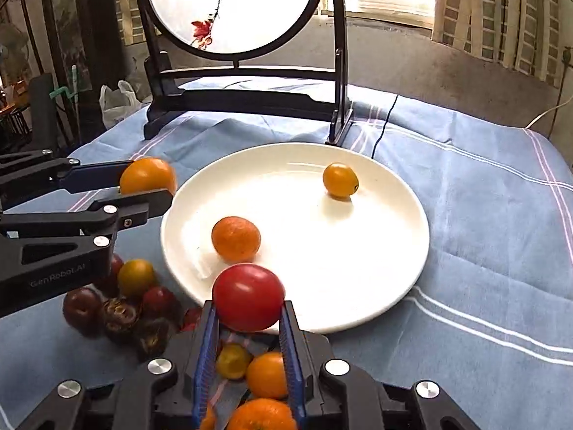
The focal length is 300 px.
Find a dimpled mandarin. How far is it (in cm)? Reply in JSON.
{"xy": [236, 237], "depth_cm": 25.9}
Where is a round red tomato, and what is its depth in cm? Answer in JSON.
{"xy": [248, 297], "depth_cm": 11.2}
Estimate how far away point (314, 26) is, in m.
0.907
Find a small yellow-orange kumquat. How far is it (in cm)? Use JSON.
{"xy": [340, 180], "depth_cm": 31.2}
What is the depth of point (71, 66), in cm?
138.1
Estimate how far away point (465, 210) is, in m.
0.297
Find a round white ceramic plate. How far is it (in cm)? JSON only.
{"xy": [370, 292], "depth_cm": 23.4}
